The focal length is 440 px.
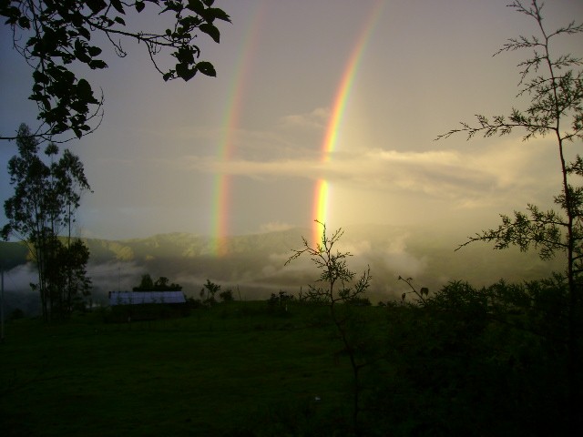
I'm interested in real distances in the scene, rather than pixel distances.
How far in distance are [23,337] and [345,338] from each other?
26347 millimetres

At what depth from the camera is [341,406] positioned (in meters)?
4.48

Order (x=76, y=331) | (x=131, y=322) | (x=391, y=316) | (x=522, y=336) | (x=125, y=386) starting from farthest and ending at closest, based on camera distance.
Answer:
1. (x=131, y=322)
2. (x=76, y=331)
3. (x=125, y=386)
4. (x=391, y=316)
5. (x=522, y=336)

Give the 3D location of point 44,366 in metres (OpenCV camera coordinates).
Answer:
(-1.61, 0.96, 2.88)

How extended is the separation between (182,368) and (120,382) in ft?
7.36

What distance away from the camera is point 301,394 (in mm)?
8375

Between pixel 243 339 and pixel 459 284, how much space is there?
16343mm

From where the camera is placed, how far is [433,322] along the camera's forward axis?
4199mm

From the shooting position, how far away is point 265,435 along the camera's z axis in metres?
4.35

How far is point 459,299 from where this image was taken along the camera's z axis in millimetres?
3762

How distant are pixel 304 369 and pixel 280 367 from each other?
3.20 ft

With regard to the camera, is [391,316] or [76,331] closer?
[391,316]

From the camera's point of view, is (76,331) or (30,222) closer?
(76,331)

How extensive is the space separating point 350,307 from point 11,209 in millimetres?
34838

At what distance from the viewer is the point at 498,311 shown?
3617 millimetres

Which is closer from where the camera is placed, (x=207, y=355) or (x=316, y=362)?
(x=316, y=362)

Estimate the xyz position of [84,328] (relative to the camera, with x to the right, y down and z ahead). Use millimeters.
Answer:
(-12506, 6624, 26625)

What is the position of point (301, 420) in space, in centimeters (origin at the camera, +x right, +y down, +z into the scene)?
(9, 191, 418)

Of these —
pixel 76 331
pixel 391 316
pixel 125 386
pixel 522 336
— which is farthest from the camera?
pixel 76 331

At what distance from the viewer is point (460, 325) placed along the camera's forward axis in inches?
163

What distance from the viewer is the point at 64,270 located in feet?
114

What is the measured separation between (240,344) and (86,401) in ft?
29.1

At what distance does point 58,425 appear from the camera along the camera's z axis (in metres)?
7.40
